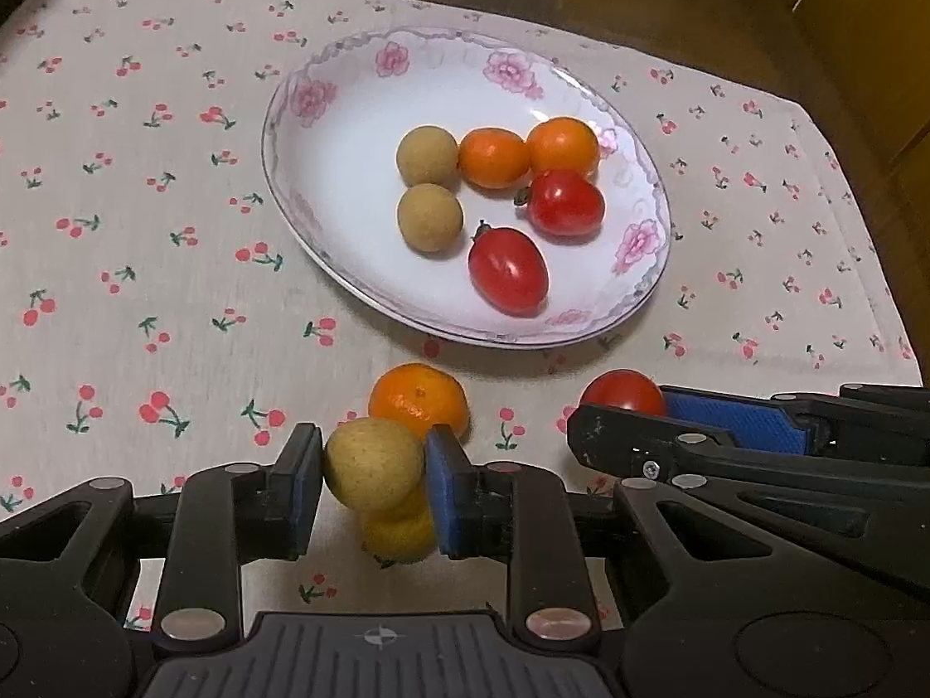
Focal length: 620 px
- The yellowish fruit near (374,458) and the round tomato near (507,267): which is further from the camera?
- the round tomato
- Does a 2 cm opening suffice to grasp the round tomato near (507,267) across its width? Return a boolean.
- false
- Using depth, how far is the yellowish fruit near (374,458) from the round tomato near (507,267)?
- 11.4 cm
